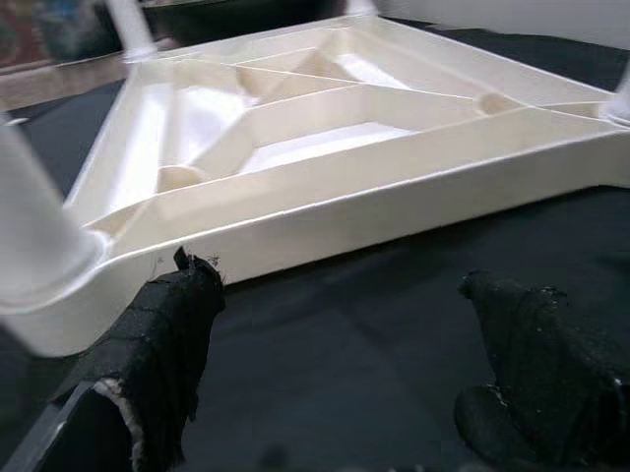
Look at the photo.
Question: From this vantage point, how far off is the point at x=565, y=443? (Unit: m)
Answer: 0.068 m

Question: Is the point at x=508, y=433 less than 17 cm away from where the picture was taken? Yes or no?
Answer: yes

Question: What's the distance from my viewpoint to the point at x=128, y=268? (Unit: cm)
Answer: 17.6 cm

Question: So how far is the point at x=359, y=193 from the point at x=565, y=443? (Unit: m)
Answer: 0.131 m

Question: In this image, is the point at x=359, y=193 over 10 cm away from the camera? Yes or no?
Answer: yes

